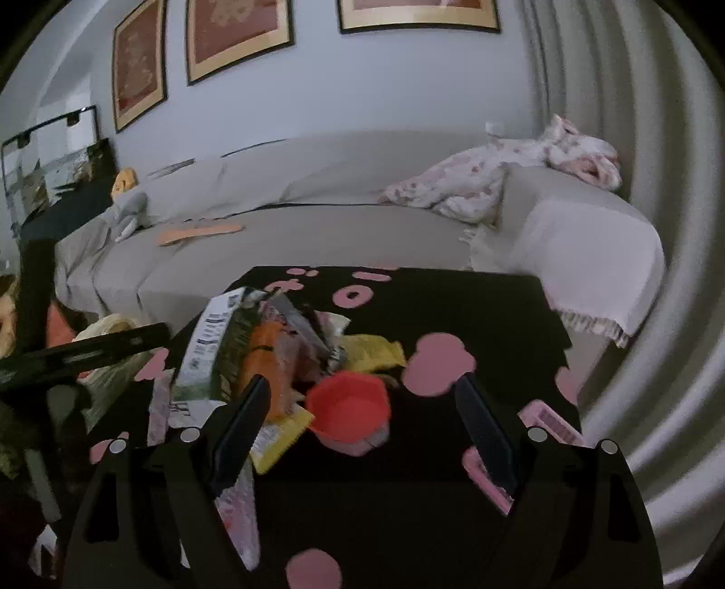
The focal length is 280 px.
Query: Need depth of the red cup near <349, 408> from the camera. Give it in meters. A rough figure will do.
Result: 0.22
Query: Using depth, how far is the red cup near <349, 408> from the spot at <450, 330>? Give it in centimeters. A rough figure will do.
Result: 15
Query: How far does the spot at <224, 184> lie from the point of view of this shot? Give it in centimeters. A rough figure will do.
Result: 109
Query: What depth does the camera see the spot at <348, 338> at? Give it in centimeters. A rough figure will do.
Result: 29
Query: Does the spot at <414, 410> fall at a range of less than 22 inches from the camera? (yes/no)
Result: yes
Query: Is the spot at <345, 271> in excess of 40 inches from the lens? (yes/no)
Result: no
